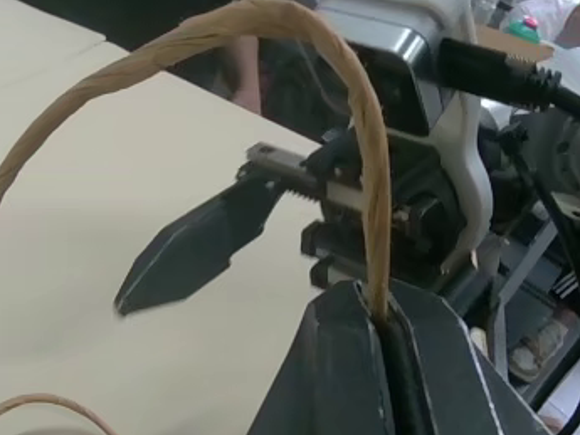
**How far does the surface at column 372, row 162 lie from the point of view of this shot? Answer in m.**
The camera is 0.09m from the surface at column 372, row 162.

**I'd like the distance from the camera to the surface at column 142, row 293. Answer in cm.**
21cm or so.

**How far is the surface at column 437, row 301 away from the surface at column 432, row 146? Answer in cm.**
I get 14cm.

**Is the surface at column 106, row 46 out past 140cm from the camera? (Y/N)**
N

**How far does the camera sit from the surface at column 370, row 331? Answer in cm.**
Looks like 7cm.

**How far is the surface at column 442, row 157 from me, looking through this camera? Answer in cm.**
Maybe 22cm.

